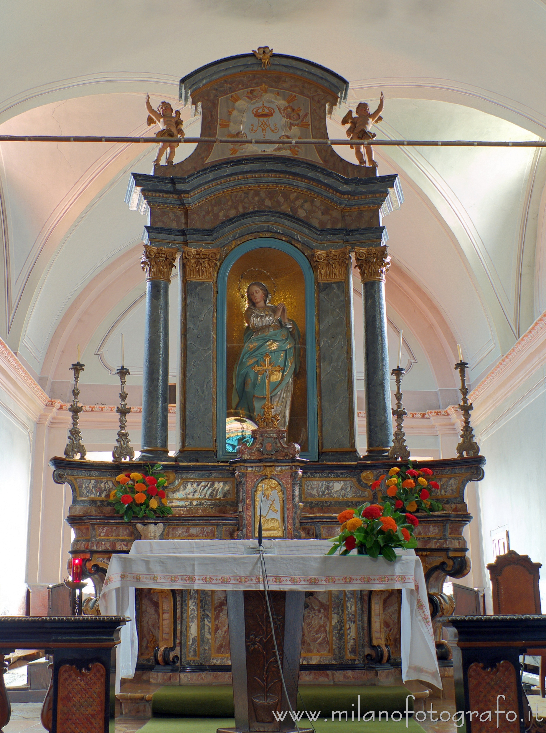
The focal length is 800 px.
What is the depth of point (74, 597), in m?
5.789
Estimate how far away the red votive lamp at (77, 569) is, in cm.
610.2
